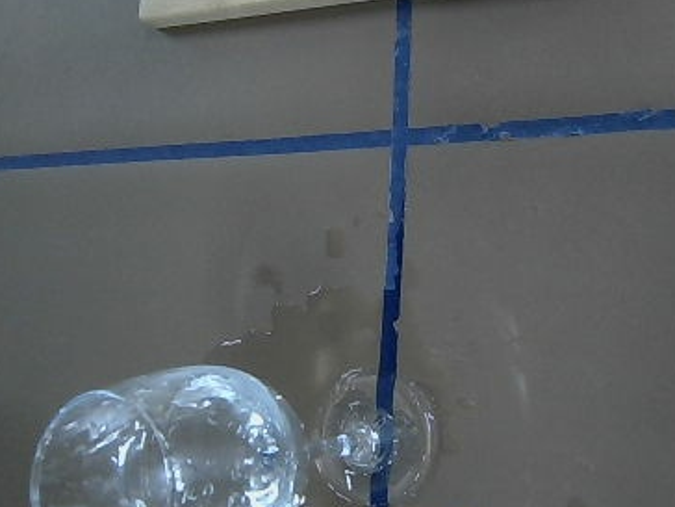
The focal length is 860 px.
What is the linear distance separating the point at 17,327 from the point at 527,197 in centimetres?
36.8

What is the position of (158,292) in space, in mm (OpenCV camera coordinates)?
(-112, 24, 546)

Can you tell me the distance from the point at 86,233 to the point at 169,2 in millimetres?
163

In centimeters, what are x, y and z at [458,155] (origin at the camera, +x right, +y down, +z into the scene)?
(6.5, -5.3, 45.5)

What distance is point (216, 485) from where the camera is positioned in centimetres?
30.3

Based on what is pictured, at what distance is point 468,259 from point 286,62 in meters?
0.17

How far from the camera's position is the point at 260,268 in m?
0.51

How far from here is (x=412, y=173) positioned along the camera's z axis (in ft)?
1.53

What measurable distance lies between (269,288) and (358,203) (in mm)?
74

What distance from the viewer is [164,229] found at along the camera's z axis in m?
0.55

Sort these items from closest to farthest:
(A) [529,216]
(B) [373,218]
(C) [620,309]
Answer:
(C) [620,309] → (A) [529,216] → (B) [373,218]

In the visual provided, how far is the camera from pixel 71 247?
0.59 meters

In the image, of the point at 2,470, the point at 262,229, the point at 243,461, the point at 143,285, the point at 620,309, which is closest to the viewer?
the point at 243,461

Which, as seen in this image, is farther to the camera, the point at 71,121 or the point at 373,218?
the point at 71,121

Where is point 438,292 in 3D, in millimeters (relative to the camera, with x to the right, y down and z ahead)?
(53, 20, 452)

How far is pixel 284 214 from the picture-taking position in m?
0.51

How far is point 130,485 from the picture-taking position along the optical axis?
0.29m

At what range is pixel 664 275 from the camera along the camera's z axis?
396 millimetres

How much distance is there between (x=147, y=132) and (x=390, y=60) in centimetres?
18.0

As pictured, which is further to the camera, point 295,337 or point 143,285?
point 143,285

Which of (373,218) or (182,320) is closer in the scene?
(373,218)

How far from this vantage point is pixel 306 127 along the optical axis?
50.5cm

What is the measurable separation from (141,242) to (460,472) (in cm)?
25.3
